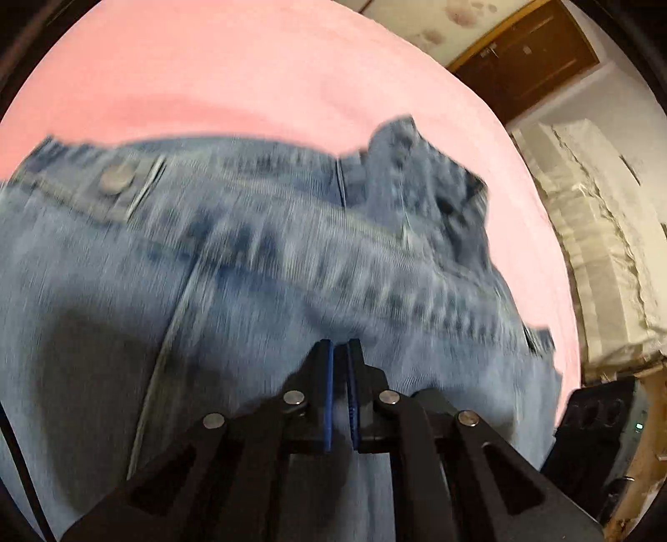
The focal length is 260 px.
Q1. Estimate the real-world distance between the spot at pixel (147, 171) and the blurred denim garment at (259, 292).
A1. approx. 87 millimeters

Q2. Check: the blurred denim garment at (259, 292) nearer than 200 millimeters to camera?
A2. yes

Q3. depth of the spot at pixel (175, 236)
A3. approx. 95 millimeters

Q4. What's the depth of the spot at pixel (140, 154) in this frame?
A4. approx. 96 millimeters

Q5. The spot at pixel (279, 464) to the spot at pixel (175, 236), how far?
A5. approx. 96 millimeters

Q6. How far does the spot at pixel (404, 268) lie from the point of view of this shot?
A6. approx. 134 millimeters

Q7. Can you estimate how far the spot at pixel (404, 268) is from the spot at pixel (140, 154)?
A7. approx. 159 millimeters

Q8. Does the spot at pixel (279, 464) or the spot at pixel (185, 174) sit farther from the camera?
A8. the spot at pixel (185, 174)

